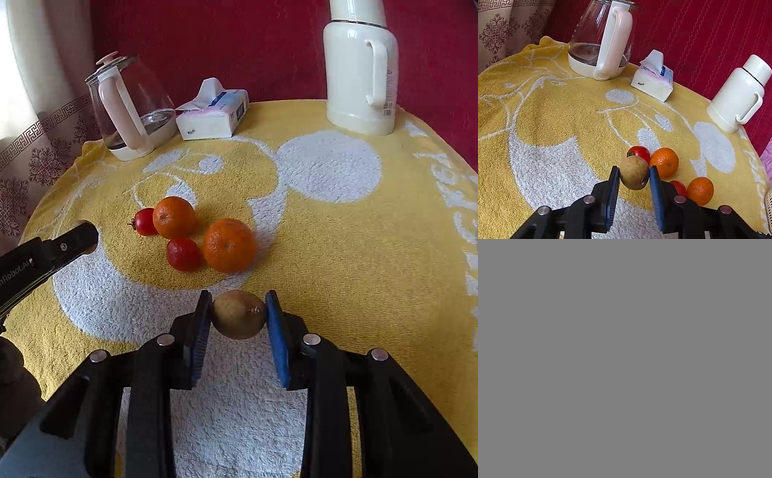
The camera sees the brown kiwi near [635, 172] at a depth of 0.111 meters.
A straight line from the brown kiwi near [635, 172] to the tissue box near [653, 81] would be 0.263 meters long.
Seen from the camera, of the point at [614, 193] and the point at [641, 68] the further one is the point at [641, 68].
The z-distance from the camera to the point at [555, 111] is 0.212 meters.
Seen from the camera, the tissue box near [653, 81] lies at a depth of 0.335 meters.
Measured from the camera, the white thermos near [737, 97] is 0.330 meters away.
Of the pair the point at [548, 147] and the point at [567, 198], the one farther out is the point at [548, 147].
